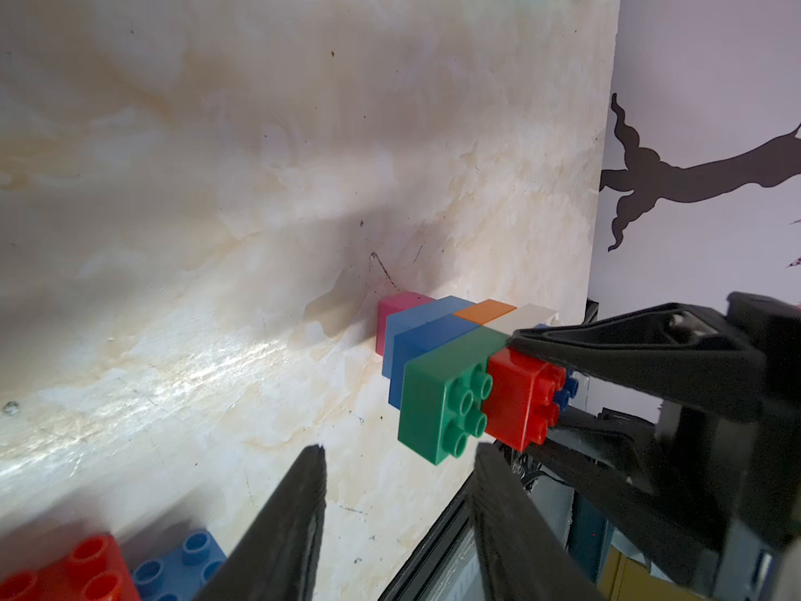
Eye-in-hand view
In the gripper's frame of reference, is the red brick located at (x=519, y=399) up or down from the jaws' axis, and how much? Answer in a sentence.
Go 0.9 inches down.
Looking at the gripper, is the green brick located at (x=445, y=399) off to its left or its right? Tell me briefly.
My answer: right.
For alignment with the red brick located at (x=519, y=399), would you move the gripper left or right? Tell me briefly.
right
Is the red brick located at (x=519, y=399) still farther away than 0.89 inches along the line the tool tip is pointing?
Yep
